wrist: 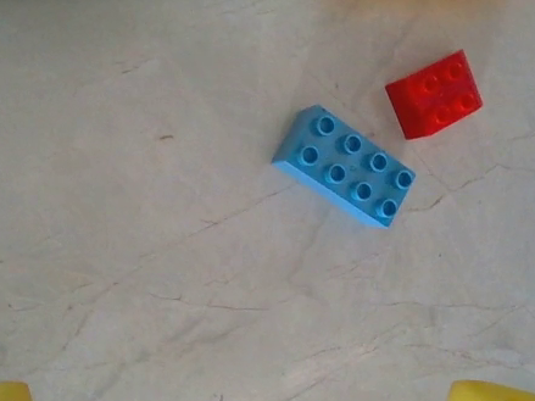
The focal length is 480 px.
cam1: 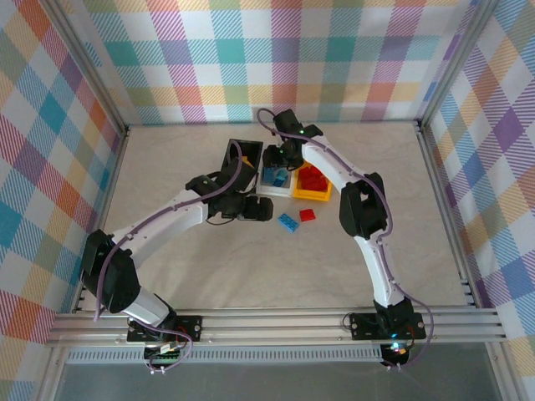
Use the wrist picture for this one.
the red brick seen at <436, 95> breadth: 4.1 cm
